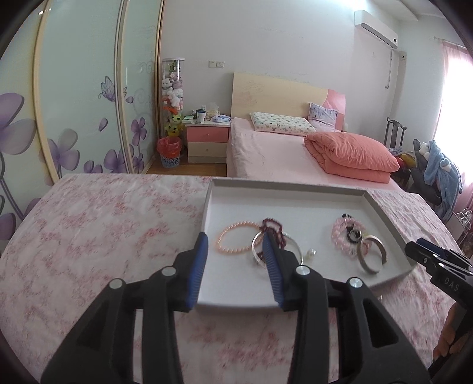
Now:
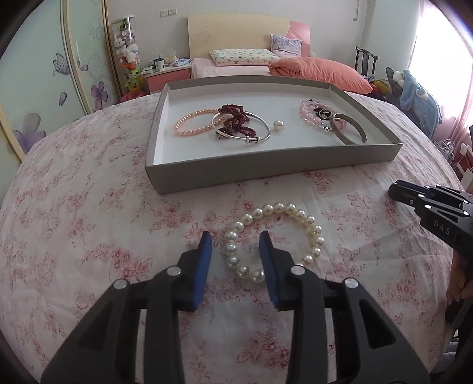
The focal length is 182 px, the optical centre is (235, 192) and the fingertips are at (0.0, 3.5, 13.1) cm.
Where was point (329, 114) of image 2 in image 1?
[358, 234]
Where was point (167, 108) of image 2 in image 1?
[210, 209]
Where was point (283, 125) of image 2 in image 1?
[314, 254]
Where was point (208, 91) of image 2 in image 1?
[250, 194]
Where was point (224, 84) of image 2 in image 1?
[266, 190]
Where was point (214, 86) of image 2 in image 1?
[256, 191]
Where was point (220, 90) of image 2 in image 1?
[262, 195]
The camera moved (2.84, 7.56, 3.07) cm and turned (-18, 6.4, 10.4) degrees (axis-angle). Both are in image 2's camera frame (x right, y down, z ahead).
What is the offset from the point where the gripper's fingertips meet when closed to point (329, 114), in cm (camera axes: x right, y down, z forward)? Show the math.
Match in image 1: (358, 234)
Lens distortion: too large to triangulate
Depth by eye ≈ 24.4 cm
Right of the camera ≈ 15.0 cm
Down from the camera ≈ -12.6 cm
From the fingertips = (right, down, depth) − fingertips = (15.0, -12.6, 24.4) − (0.0, 3.5, 13.1) = (15.0, -16.1, 11.3) cm
Would the fingertips close on that exact spot? no
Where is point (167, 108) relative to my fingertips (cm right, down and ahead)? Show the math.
Match in image 1: (210, 209)
Lens distortion: too large to triangulate
Depth by eye ≈ 23.8 cm
Right of the camera ≈ -10.3 cm
Down from the camera ≈ -12.6 cm
From the fingertips = (right, down, depth) − fingertips = (-10.3, -12.6, 23.8) − (0.0, 3.5, 13.1) = (-10.3, -16.1, 10.7) cm
Would the fingertips close on that exact spot? no
